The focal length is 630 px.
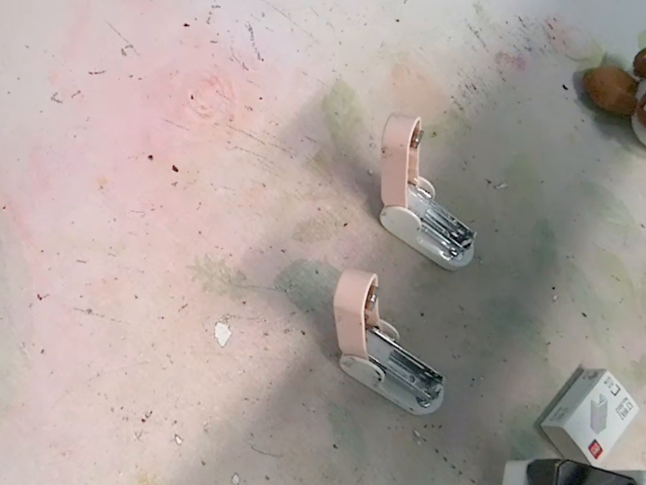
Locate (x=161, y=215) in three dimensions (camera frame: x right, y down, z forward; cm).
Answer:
(-9.5, -1.3, 35.1)

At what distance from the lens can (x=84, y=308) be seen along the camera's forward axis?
316mm

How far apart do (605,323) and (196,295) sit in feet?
0.928

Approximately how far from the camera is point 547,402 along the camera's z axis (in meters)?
0.417

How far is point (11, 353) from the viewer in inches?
11.53

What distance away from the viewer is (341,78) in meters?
0.439

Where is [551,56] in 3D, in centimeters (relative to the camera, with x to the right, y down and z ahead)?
(16.9, -13.1, 53.1)

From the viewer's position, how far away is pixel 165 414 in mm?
315

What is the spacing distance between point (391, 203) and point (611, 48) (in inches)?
10.99

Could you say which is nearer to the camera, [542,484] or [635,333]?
[542,484]

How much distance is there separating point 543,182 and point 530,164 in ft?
0.048

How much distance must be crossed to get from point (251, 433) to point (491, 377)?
160mm

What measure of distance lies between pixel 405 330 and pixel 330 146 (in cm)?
11.9

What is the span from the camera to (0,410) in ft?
0.924

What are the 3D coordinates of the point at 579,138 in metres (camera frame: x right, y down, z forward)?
(0.183, -0.069, 0.510)

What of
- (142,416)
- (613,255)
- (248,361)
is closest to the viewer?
(142,416)

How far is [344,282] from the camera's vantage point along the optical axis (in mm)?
312

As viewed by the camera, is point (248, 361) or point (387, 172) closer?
point (248, 361)

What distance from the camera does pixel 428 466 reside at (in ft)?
1.205

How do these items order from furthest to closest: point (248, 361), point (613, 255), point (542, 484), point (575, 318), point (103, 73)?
point (613, 255)
point (575, 318)
point (103, 73)
point (248, 361)
point (542, 484)

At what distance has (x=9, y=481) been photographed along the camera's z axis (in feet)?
0.898

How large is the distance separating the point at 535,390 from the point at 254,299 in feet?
0.618

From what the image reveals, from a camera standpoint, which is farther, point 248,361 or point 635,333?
point 635,333
